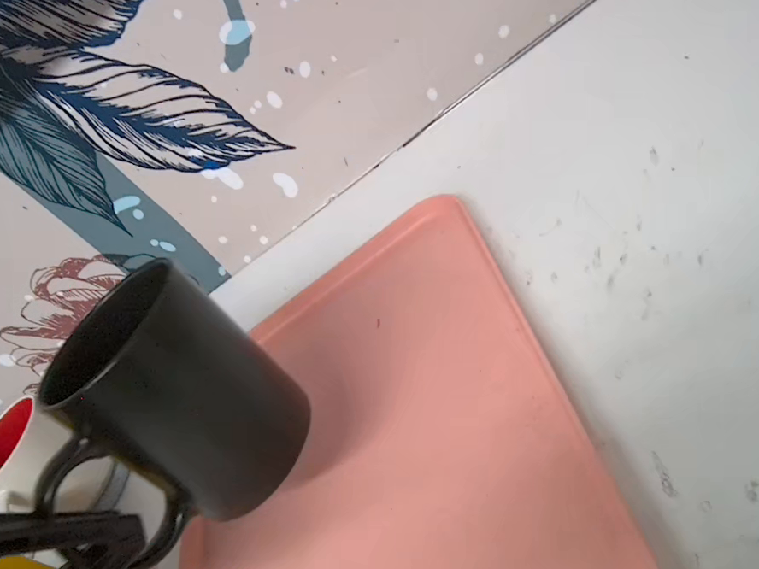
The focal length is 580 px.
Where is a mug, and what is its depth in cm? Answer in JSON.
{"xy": [187, 397], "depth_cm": 24.8}
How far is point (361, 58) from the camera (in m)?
0.515
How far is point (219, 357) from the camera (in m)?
0.259
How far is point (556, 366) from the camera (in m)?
0.310
